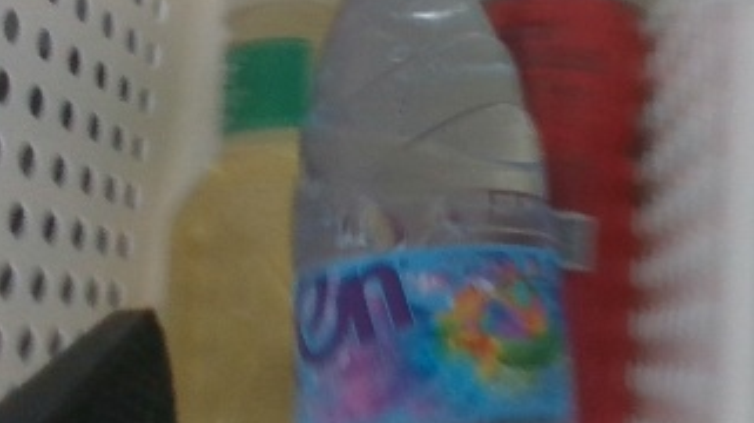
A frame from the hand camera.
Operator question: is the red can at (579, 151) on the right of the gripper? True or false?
True.
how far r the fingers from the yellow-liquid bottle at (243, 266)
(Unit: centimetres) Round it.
19cm.
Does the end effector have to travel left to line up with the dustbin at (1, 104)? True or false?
True.
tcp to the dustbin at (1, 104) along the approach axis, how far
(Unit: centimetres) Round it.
14cm.
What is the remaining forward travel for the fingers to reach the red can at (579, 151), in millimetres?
173mm.
